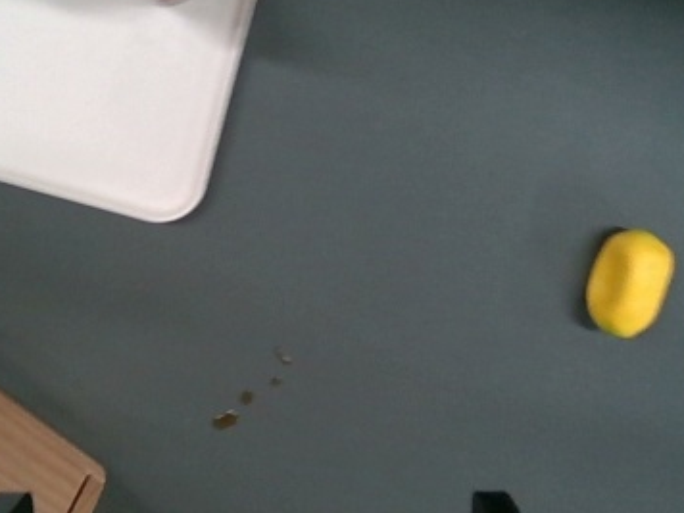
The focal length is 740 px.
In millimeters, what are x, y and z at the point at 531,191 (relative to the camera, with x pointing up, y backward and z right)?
(50, -571, 142)

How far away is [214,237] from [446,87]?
205 mm

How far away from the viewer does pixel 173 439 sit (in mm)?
604

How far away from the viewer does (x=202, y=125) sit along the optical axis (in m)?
0.537

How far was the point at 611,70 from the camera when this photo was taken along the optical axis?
0.551 meters

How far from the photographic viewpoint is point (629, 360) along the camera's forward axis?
614 millimetres

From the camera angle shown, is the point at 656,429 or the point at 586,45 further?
the point at 656,429

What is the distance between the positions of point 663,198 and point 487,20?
194 millimetres

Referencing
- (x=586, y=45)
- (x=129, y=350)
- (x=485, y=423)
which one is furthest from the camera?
(x=485, y=423)

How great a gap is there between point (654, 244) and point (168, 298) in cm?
36.4

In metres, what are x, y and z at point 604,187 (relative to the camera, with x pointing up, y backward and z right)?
(0.053, -0.574, 0.198)

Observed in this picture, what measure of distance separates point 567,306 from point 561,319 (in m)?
0.012

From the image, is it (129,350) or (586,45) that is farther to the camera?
(129,350)

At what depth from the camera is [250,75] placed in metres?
0.532

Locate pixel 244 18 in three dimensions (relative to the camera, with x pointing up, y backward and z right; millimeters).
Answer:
(169, -519, -69)

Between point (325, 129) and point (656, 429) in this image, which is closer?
point (325, 129)

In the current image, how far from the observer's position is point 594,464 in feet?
2.090

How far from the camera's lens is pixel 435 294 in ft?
1.925

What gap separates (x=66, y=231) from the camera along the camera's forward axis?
552mm

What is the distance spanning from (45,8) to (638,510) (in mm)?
625

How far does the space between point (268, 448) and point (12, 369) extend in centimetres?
21.7

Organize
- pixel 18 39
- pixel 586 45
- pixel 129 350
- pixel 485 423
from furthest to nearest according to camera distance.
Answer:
pixel 485 423
pixel 129 350
pixel 586 45
pixel 18 39

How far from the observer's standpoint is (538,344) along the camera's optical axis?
1.984 ft
